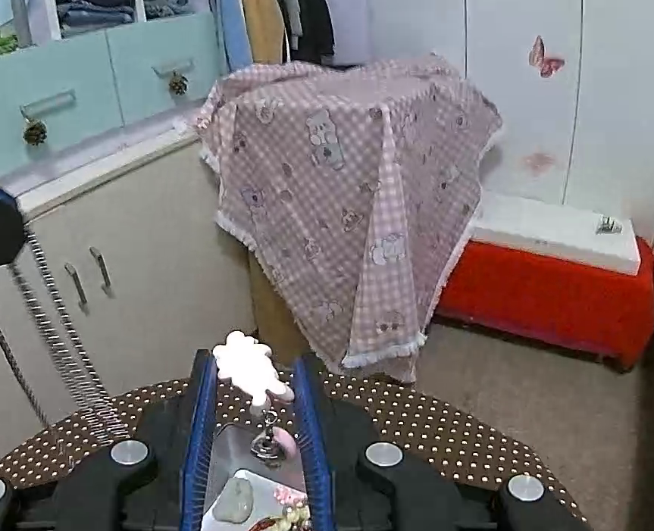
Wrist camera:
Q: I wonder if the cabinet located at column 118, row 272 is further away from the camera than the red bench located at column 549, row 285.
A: no
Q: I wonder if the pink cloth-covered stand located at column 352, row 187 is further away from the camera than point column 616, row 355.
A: no
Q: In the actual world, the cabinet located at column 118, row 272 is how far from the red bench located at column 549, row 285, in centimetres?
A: roughly 116.9 centimetres
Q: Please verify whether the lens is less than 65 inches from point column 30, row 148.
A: yes
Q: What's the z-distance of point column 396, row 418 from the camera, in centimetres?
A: roughly 40.6 centimetres
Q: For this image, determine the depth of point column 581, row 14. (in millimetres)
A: roughly 1153 millimetres
